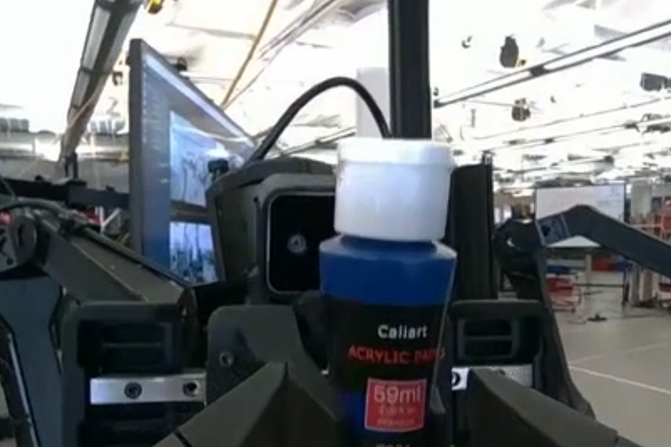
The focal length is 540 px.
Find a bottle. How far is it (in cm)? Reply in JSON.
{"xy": [385, 260], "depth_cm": 11.5}
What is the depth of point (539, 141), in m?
5.332
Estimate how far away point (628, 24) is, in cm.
445.0
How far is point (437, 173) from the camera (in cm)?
11.7
